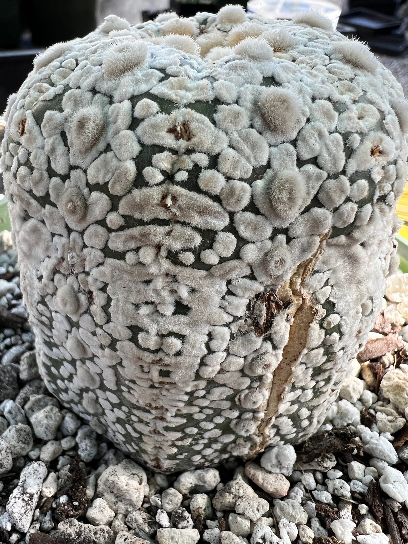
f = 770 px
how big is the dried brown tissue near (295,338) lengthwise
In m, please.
Maybe 0.038 m.
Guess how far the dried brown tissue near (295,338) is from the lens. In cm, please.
Around 12.4 cm.
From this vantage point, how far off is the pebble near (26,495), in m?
About 0.134 m from the camera.
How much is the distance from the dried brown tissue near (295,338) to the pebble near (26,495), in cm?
I get 5.4 cm.
